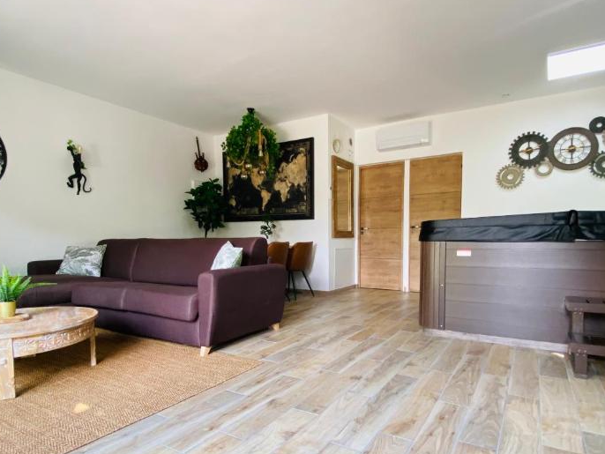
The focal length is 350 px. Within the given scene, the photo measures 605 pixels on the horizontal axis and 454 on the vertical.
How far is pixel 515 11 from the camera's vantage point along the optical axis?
2866 millimetres

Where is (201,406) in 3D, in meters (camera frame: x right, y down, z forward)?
(-0.52, 0.93, 1.73)

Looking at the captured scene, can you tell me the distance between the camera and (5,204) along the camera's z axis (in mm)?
3853

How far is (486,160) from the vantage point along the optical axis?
4788 mm

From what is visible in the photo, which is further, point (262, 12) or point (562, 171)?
point (562, 171)

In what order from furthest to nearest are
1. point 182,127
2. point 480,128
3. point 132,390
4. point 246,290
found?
1. point 182,127
2. point 480,128
3. point 246,290
4. point 132,390

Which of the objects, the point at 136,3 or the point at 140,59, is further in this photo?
the point at 140,59

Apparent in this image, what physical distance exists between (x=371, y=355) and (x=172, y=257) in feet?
7.23

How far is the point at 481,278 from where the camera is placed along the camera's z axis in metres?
2.73

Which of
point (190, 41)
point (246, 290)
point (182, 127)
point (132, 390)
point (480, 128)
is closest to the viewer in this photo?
point (132, 390)

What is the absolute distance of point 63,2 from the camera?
284 cm

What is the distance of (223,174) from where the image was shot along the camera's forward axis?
20.5 ft

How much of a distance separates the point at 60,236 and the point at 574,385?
5.09 meters

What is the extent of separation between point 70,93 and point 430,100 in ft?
14.5

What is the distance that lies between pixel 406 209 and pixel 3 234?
501 centimetres

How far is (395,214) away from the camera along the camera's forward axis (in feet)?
18.0

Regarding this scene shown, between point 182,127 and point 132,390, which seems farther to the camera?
point 182,127

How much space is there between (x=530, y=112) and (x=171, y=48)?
424 centimetres

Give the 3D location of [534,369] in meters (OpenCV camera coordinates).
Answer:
(1.47, 0.92, 2.11)

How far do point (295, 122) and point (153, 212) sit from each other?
2.50 metres

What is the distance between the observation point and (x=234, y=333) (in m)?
2.70

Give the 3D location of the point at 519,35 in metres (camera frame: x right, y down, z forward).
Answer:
(1.87, -1.62, 3.17)

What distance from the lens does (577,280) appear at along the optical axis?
7.86 feet
